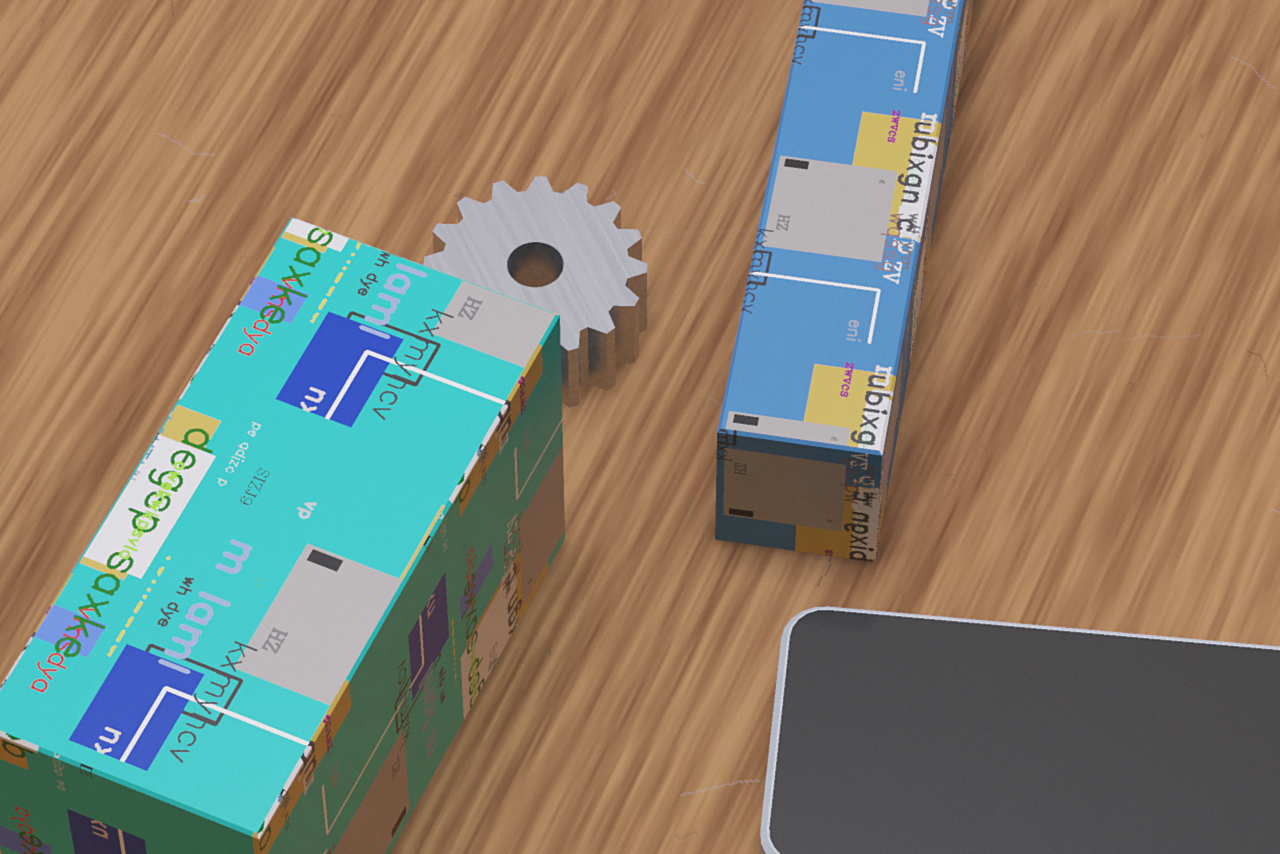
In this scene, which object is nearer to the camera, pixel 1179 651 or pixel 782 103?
pixel 1179 651

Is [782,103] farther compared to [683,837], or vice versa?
[782,103]

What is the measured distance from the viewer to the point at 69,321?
1290mm

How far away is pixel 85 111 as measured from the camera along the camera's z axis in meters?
1.33

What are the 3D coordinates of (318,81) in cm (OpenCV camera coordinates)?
(-8.3, -8.9, 133.4)

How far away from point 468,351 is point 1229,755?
0.664 ft

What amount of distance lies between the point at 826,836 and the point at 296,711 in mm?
145

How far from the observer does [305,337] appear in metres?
1.17

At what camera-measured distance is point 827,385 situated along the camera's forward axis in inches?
48.08

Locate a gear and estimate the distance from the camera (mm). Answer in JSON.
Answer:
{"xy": [556, 271], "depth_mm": 1280}

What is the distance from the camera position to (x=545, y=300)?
4.146ft

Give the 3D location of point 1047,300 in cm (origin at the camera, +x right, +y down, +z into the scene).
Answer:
(10.1, -3.2, 129.3)

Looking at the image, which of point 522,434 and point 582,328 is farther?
point 582,328

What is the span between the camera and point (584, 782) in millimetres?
1213

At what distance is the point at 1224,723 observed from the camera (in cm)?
121.2

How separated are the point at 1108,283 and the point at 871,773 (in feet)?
0.53

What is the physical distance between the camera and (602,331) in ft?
4.13

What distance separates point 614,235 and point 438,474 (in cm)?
14.2
